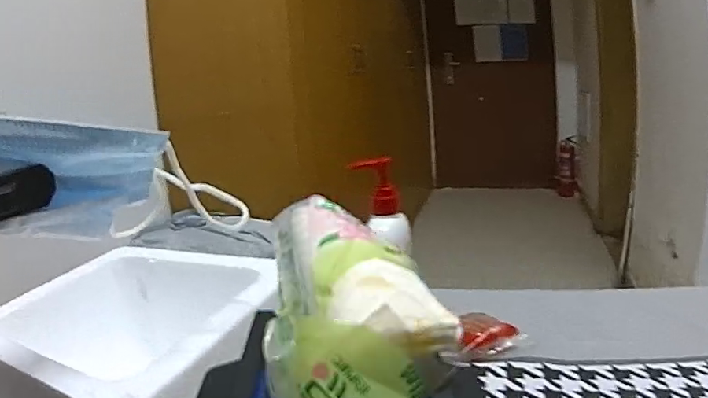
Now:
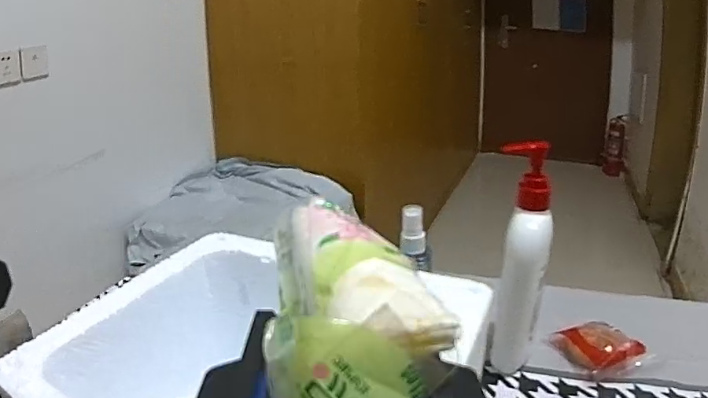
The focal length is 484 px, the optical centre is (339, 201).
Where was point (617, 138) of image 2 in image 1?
[568, 160]
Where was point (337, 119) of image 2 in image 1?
[278, 166]
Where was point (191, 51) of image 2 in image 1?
[141, 111]
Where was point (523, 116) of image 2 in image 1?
[474, 149]
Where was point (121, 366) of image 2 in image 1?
[50, 337]
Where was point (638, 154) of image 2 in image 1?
[588, 172]
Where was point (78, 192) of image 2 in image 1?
[42, 247]
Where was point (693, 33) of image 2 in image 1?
[628, 47]
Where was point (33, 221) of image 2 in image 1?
[2, 275]
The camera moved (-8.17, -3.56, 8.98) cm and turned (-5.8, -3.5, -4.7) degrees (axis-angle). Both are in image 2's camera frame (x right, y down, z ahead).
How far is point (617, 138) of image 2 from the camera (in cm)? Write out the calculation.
Match in image 1: (568, 160)
Lens distortion: too large to triangulate
Depth by eye ≈ 319.0 cm
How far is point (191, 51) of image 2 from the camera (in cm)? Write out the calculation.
Match in image 1: (141, 111)
Lens distortion: too large to triangulate
Depth by eye ≈ 156.1 cm
